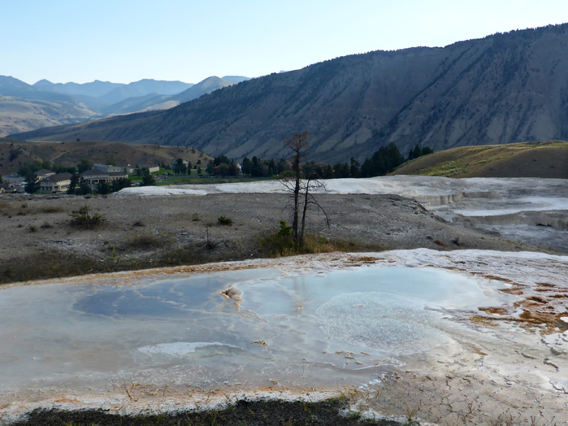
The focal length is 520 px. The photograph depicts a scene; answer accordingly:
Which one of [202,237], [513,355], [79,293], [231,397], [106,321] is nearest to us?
[231,397]

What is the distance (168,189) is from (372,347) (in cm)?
2960

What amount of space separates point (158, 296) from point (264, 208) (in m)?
15.4

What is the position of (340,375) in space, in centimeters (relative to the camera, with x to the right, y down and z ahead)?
(136, 394, 1232)

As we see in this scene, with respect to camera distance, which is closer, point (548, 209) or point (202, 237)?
point (202, 237)

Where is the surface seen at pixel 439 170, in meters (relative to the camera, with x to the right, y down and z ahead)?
(18.91, -5.12, 63.00)

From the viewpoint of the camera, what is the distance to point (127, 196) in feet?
123

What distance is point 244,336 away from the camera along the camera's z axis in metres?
14.8

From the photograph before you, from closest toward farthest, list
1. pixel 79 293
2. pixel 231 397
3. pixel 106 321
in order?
pixel 231 397 → pixel 106 321 → pixel 79 293

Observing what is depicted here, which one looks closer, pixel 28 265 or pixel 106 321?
pixel 106 321

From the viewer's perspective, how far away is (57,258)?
72.1ft

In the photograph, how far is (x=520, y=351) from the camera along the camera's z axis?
44.1 feet

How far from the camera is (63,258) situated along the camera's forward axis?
2204 cm

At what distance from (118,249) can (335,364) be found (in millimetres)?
14061

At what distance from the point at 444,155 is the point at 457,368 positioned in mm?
65256

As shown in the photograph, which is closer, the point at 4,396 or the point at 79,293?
the point at 4,396

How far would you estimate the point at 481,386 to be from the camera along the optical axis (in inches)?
451

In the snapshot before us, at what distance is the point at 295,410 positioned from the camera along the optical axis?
34.6 feet

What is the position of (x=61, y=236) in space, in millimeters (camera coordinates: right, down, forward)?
(-10624, 1172, 24608)

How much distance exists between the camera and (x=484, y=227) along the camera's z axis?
33765 mm

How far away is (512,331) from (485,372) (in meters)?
3.27

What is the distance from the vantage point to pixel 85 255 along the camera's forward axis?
2256 centimetres

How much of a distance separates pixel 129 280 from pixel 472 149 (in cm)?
6605
